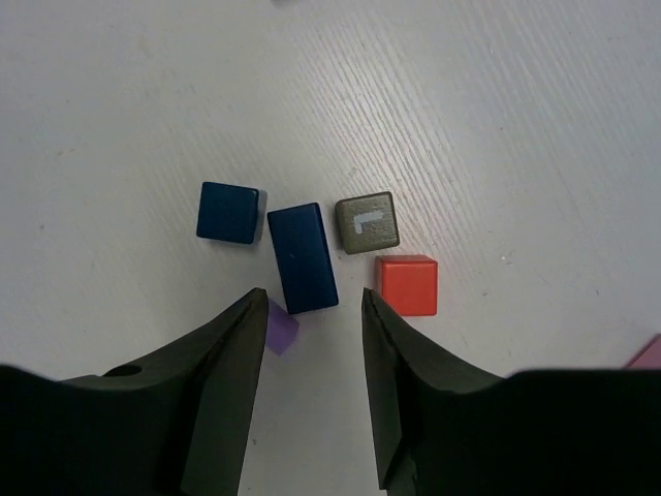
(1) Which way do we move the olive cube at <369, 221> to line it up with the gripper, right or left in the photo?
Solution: Left.
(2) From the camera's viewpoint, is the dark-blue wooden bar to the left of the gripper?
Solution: Yes.
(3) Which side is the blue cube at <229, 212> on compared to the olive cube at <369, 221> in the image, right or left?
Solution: Left.
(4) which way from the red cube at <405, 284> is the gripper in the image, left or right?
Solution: Left.
